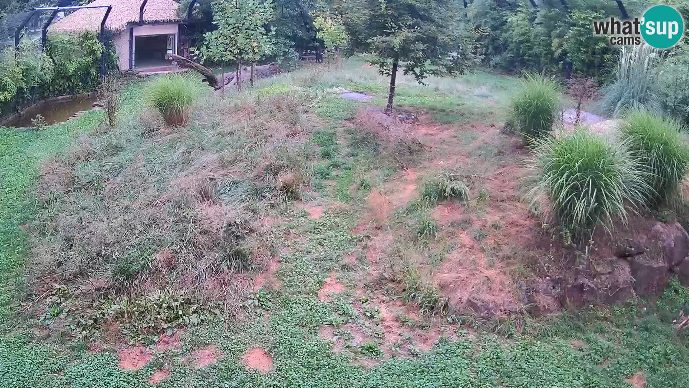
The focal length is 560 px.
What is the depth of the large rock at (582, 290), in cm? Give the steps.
Endpoints: (563, 291), (597, 291)
Real size ≈ 29.9 cm
Apparent size = 597 - 563 = 34 px
Distance from the camera = focal length · real size / apparent size = 560 · 29.9 / 34 = 492.5 cm
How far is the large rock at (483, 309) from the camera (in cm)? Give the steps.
Endpoints: (466, 303), (499, 311)
Real size ≈ 29.1 cm
Apparent size = √((499 - 466)² + (311 - 303)²) = 34 px
Distance from the camera = focal length · real size / apparent size = 560 · 29.1 / 34 = 479.3 cm
